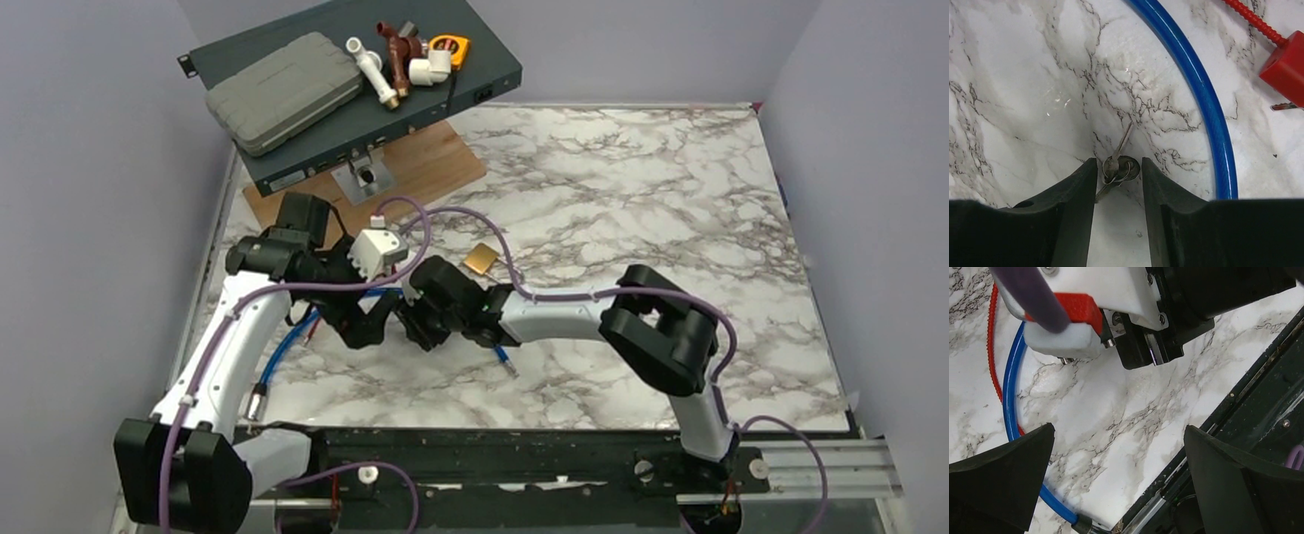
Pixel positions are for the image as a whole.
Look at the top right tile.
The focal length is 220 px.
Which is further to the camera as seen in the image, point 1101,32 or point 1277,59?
point 1101,32

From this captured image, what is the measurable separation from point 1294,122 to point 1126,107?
11.1 centimetres

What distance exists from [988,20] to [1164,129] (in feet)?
0.50

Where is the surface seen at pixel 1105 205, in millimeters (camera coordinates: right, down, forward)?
(-17, 51, 158)

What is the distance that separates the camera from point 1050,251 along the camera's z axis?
63 millimetres

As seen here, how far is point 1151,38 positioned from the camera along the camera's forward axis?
148mm

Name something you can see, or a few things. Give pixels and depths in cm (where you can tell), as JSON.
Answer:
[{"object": "key", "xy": [1115, 162], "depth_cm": 15.4}, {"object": "red block", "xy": [1284, 58], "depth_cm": 11.6}, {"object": "blue cable", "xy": [1198, 84]}]

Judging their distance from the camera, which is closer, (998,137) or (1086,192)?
(1086,192)

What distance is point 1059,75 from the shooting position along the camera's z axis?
6.17 inches

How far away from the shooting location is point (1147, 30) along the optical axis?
148 mm

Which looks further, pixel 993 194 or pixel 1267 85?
pixel 993 194

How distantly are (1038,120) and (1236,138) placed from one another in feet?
0.46

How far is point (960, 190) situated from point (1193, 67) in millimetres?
199

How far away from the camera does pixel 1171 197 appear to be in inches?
3.17

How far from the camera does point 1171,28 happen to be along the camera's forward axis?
0.454 ft

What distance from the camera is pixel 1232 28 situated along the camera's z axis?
14.2 centimetres

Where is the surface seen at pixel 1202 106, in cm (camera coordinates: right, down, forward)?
(4.8, -1.9, 14.1)

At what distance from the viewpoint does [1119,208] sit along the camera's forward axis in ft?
0.52
